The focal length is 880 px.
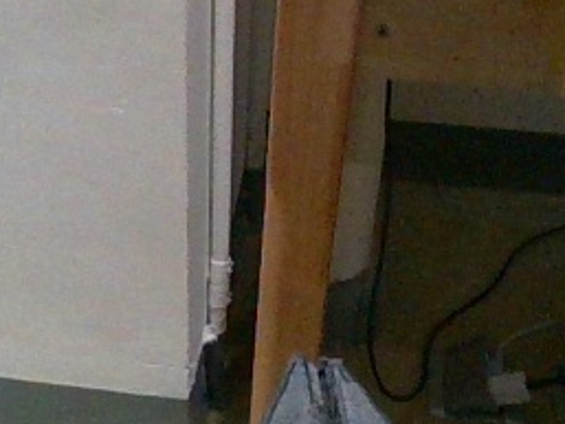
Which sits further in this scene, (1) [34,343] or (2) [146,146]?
(1) [34,343]

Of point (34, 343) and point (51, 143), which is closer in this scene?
point (51, 143)

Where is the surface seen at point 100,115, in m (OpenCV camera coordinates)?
(-0.167, -0.089, 0.797)

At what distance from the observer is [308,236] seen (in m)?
0.458

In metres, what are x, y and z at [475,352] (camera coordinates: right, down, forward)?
(0.258, 0.189, 1.196)

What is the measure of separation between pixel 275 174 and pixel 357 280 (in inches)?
27.73

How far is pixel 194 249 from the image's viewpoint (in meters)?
0.891

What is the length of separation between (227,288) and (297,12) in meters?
0.624

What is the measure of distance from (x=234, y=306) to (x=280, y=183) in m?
0.668

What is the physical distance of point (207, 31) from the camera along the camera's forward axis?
78.8 centimetres

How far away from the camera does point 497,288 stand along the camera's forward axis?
4.412 feet

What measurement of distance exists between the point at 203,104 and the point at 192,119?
2.3 centimetres

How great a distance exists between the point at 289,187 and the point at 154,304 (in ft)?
1.649

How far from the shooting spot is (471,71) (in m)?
0.431

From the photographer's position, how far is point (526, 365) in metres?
1.203

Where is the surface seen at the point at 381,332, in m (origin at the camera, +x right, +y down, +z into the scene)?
(0.137, 0.169, 1.242)

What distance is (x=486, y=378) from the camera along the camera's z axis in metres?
1.151

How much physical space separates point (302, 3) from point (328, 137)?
68mm

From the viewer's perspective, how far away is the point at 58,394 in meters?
0.986

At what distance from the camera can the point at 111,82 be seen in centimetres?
77.8
